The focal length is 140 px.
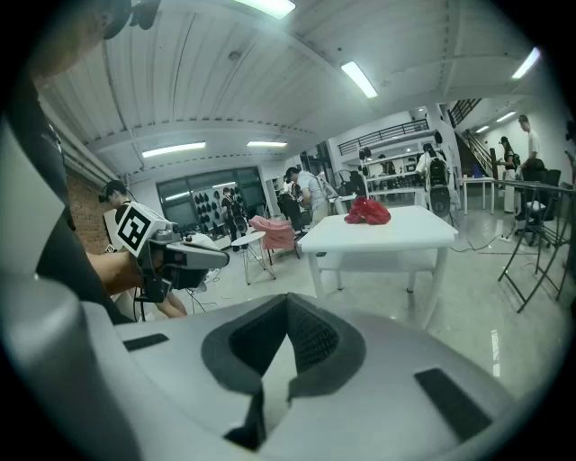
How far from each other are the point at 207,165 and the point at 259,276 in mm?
3836

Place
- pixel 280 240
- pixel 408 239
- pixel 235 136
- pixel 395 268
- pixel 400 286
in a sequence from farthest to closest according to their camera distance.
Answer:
pixel 235 136 → pixel 280 240 → pixel 400 286 → pixel 395 268 → pixel 408 239

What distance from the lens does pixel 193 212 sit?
3741 millimetres

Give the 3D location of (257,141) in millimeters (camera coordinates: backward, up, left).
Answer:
(-2855, 2022, 676)

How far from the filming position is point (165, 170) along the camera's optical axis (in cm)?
289.3

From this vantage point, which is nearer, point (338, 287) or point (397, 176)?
point (338, 287)

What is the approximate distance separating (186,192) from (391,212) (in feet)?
15.863

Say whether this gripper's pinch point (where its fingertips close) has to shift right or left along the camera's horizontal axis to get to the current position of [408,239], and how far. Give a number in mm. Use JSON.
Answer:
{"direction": "right", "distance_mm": 515}

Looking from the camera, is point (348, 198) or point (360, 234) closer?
point (360, 234)

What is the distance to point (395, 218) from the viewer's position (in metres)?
0.712

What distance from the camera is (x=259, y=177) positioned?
16.992 feet

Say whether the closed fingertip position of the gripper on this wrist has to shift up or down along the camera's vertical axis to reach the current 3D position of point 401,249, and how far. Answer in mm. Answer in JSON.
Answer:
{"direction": "down", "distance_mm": 42}

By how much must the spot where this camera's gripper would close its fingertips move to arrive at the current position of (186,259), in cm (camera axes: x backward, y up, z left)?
(-8.1, 0.1, 15.4)

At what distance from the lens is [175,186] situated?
337.7 cm

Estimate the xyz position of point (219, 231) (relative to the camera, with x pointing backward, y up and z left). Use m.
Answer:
(-4.248, -0.139, 2.242)

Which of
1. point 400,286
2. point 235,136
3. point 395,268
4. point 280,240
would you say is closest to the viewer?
point 395,268

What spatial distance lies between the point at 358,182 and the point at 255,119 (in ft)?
11.490

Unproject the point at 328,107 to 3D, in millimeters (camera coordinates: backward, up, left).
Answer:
(-2422, 2732, -942)

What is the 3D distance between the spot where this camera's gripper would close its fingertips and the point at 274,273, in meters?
2.044

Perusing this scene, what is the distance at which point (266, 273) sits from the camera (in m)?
2.100

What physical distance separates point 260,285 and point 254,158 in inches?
177.80

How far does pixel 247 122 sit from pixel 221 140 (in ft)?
2.913

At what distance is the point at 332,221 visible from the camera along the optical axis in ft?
3.457

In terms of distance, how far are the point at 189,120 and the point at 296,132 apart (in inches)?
108.63

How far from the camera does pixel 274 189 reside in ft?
15.706

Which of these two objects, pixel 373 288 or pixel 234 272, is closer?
pixel 373 288

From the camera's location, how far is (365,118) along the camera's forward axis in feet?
9.782
